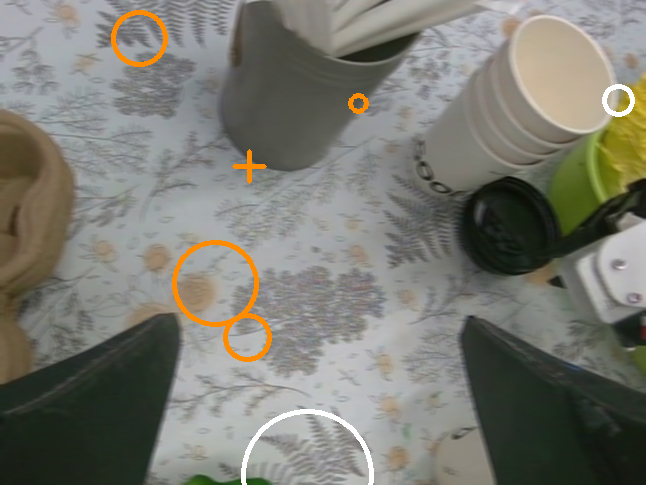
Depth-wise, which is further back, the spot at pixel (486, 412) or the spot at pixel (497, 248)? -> Given the spot at pixel (486, 412) and the spot at pixel (497, 248), the farther one from the lens is the spot at pixel (497, 248).
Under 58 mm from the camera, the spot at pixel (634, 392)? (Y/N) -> N
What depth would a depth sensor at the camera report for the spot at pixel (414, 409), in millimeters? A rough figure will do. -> In this image, the depth of the spot at pixel (414, 409) is roughly 407 mm.
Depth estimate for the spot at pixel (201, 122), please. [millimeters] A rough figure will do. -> The depth of the spot at pixel (201, 122) is 407 mm.
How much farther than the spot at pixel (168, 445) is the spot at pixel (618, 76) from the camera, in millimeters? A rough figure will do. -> The depth of the spot at pixel (618, 76) exceeds that of the spot at pixel (168, 445) by 255 mm.
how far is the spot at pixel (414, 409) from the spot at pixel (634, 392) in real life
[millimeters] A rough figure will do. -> The segment joining the spot at pixel (634, 392) and the spot at pixel (414, 409) has a length of 340 mm.
